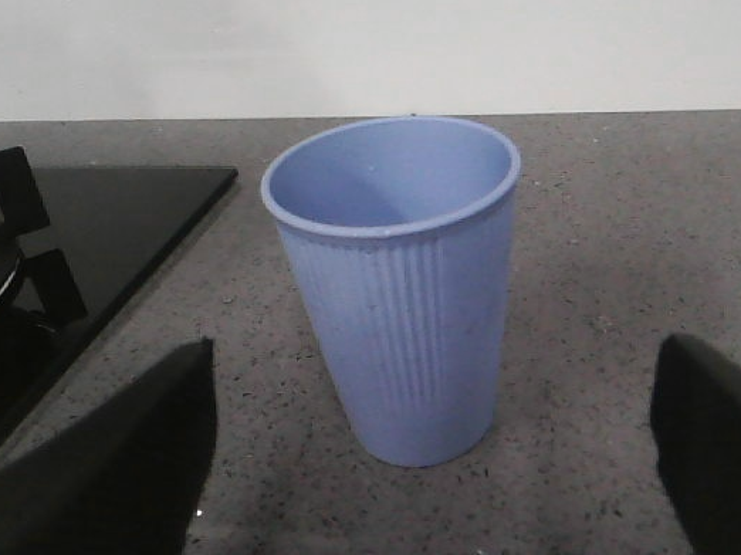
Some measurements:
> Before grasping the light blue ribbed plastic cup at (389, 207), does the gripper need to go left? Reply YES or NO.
YES.
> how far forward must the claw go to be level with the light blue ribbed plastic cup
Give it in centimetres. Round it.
It's 15 cm.
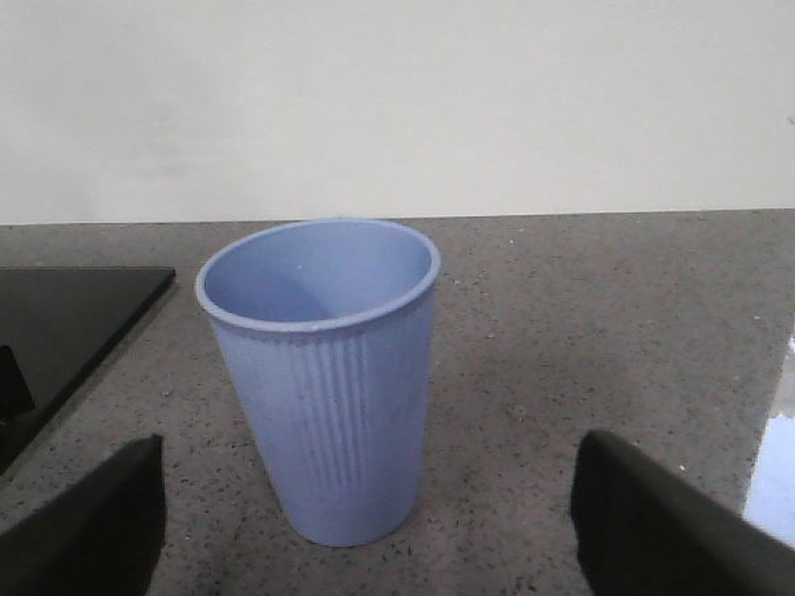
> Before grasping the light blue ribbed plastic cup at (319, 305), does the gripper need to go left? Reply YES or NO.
YES.
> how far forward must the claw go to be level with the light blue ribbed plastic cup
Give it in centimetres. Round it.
It's 15 cm.
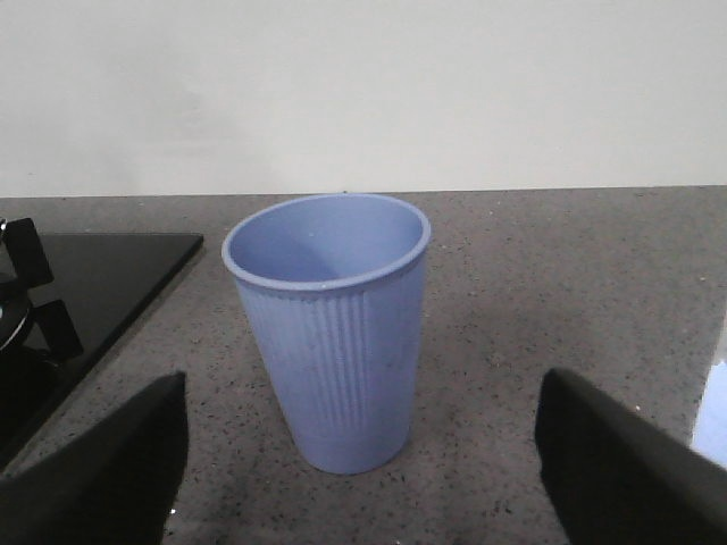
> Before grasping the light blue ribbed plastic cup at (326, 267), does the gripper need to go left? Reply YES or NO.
YES.
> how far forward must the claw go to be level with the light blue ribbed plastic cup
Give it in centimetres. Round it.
It's 15 cm.
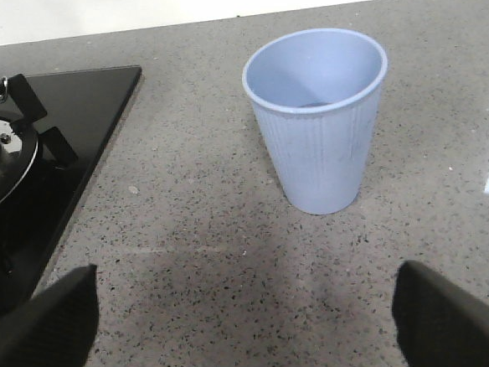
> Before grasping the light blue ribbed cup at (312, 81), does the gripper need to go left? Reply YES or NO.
NO.
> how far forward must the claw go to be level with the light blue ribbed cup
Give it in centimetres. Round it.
It's 19 cm.
